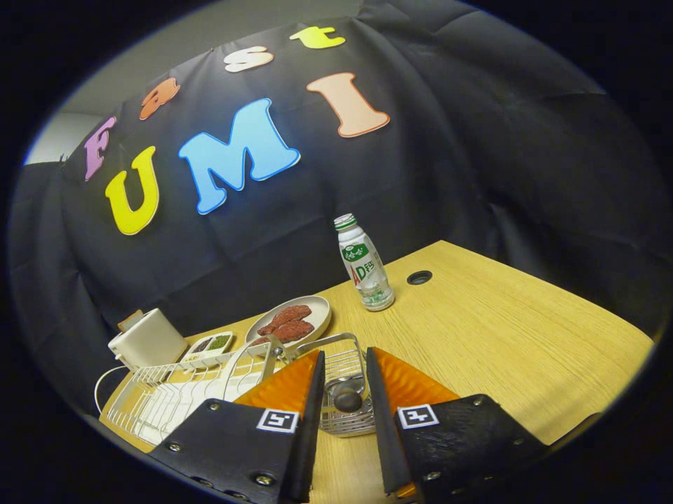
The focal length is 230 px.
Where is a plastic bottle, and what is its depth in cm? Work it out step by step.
Pixel: (364, 263)
Endpoints: (346, 269), (379, 255)
Span in pixels = sqrt((379 - 346)^2 + (269 - 255)^2) = 36 px
True span ≈ 6.2 cm
Depth = focal length * true span / span in pixels = 230 * 6.2 / 36 = 39.6 cm
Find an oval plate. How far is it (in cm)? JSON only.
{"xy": [316, 311], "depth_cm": 47.0}
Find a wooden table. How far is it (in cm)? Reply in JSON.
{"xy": [505, 337], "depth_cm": 20.9}
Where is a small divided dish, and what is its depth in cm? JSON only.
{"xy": [209, 344], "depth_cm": 48.6}
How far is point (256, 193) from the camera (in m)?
0.586
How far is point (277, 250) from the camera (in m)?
0.626
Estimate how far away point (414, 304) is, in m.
0.372
